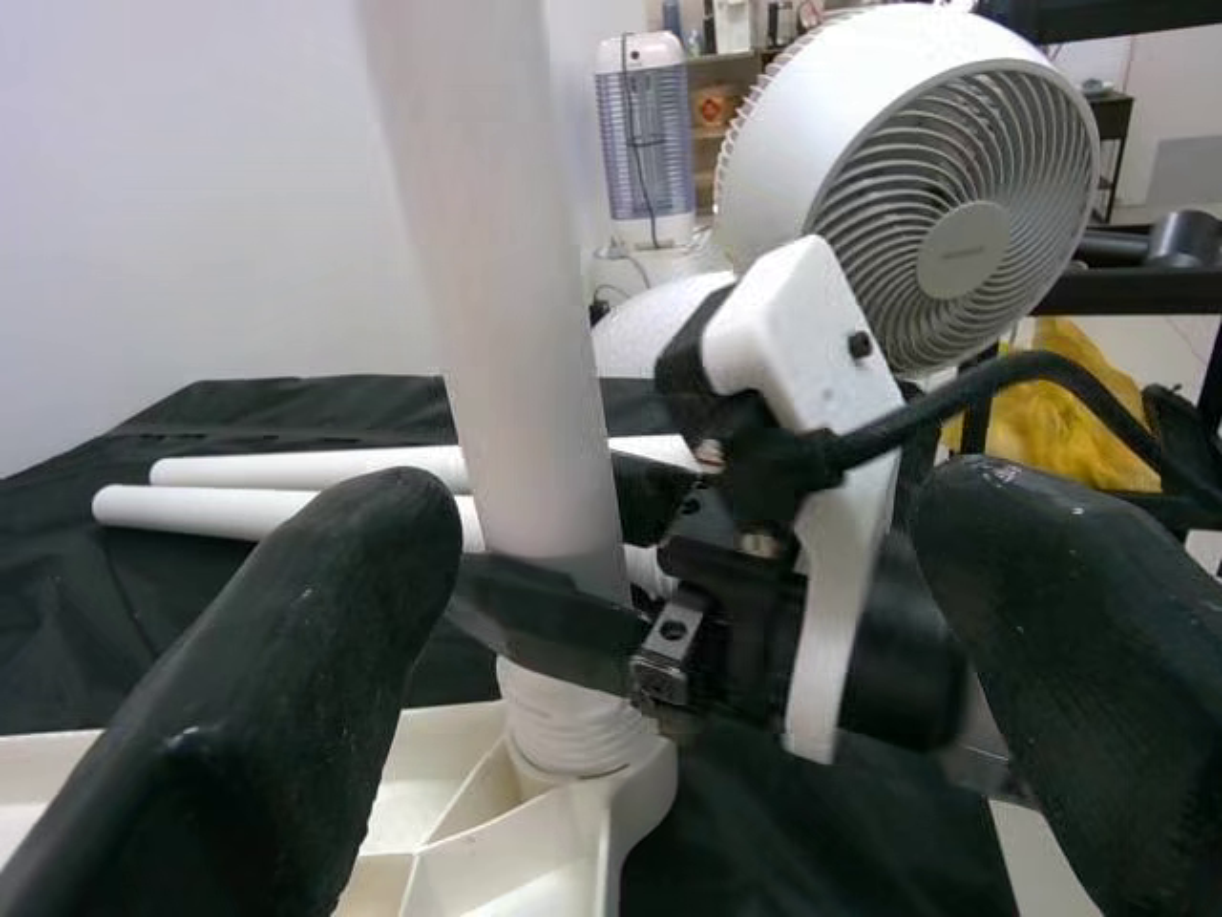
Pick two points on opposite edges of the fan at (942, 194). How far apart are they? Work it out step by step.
Physical span ≈ 24.5 cm
Opposite edges: (762, 78), (1060, 271)
Span in pixels = √((1060 − 762)² + (271 − 78)²) = 355 px
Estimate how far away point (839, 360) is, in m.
0.16
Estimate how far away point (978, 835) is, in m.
0.24
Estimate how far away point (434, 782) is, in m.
0.27
